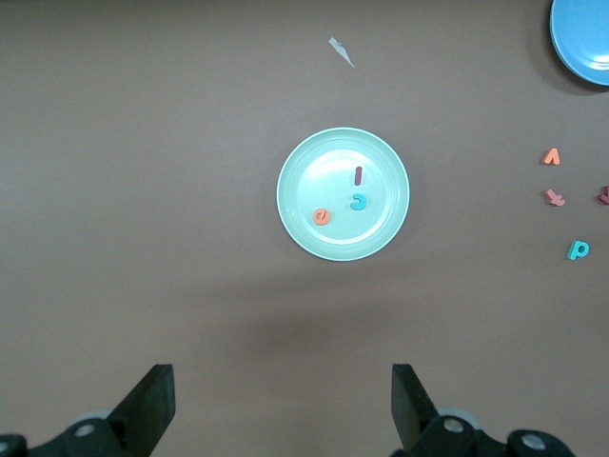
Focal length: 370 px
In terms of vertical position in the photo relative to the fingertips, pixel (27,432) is further down.
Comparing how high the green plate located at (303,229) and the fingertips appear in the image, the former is higher.
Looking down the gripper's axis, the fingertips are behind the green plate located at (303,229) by 404 millimetres.
